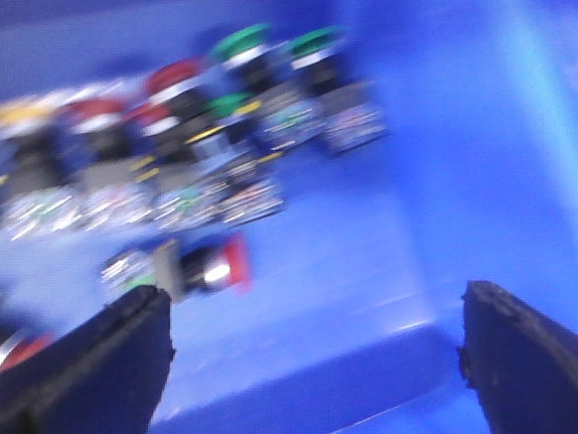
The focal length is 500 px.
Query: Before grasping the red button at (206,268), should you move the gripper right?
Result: No.
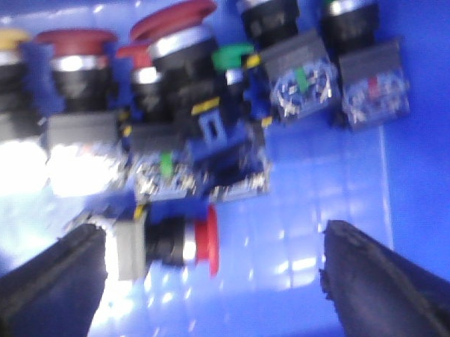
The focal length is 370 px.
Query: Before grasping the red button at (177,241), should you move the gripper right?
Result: No.
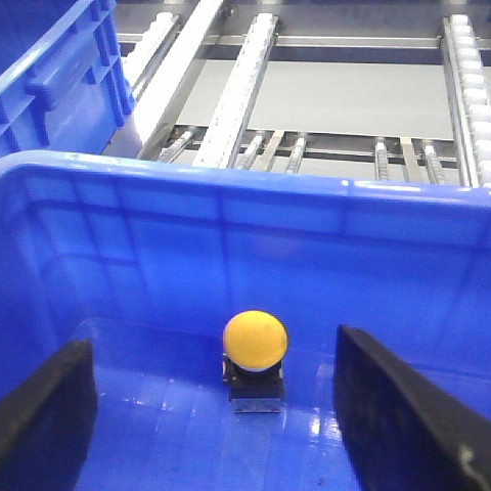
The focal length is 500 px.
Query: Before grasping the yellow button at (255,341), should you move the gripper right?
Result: Yes.
